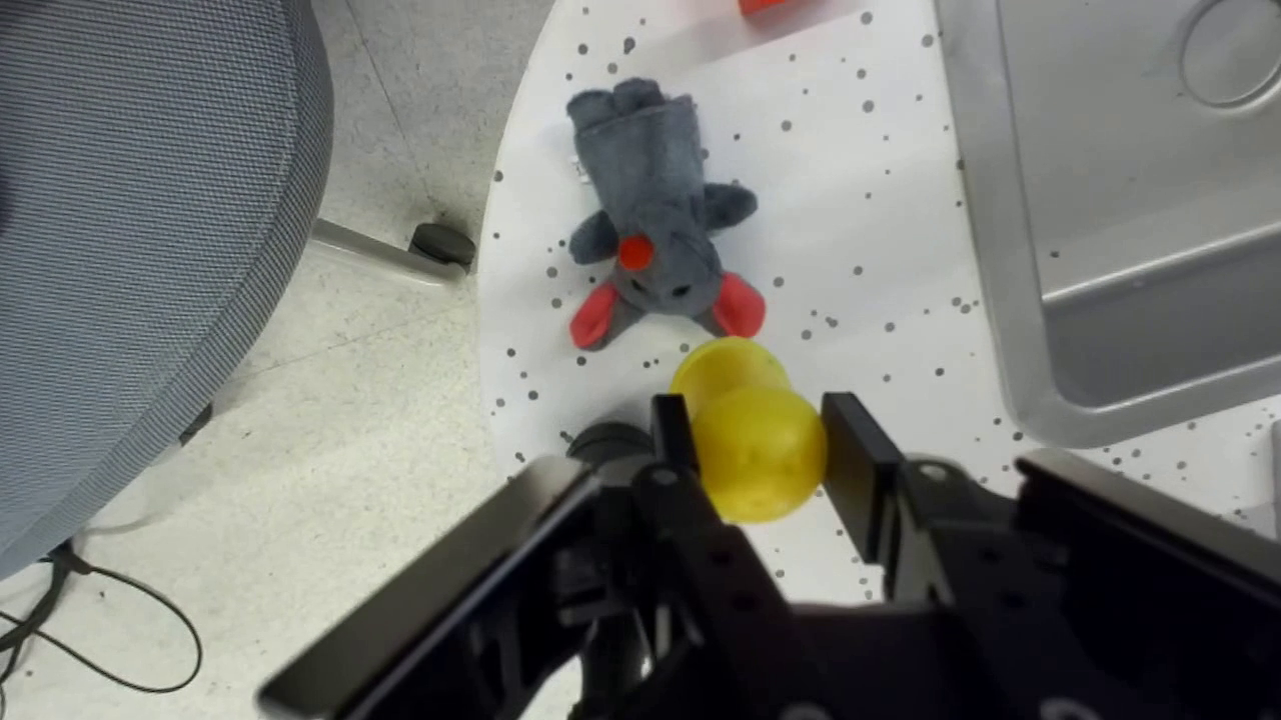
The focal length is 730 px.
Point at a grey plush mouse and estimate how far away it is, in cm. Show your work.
Position in the image: (651, 190)
Opposite edges: (649, 80), (666, 314)
Size in the image = sqrt((666 - 649)^2 + (314 - 80)^2) = 235 px
Real size ≈ 5.9 cm
Distance from the camera = focal length * real size / size in the image = 730 * 5.9 / 235 = 18.3 cm
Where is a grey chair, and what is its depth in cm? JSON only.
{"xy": [141, 201], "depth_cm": 30.6}
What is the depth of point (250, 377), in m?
0.829
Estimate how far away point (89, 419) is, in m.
0.337
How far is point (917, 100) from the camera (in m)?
0.198
